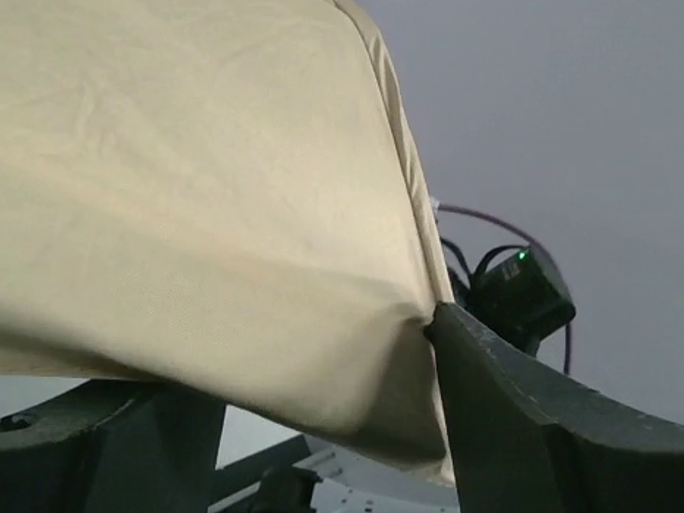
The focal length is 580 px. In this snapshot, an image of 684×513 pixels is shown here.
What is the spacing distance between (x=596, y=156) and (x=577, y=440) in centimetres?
81.9

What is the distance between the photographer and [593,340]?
803 millimetres

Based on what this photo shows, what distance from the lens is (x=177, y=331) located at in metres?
0.10

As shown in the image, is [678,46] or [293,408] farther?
[678,46]

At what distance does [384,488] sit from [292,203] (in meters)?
0.93

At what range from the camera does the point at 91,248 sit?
0.10 metres

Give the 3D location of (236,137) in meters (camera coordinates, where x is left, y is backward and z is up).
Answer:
(0.024, -0.132, 0.028)

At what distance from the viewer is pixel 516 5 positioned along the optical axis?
0.86 metres

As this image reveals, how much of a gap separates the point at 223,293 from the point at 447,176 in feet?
2.74

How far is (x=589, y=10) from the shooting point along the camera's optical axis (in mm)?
804

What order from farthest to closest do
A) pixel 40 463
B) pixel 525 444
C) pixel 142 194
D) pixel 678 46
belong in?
1. pixel 678 46
2. pixel 142 194
3. pixel 525 444
4. pixel 40 463

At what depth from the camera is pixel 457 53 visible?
0.91 meters

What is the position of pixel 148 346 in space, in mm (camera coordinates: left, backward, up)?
(33, -97, -15)

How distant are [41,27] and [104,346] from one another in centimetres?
6.6

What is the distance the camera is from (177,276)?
106 mm

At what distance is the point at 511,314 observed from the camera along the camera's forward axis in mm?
476

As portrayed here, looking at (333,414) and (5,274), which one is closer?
(5,274)

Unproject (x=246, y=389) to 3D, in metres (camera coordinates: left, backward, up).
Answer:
(0.018, -0.110, -0.025)

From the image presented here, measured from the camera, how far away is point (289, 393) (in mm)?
117

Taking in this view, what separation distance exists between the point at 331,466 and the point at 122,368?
0.95 meters

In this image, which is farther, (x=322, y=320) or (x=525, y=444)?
(x=322, y=320)

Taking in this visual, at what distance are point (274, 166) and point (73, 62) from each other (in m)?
0.05

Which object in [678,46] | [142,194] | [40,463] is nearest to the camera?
[40,463]
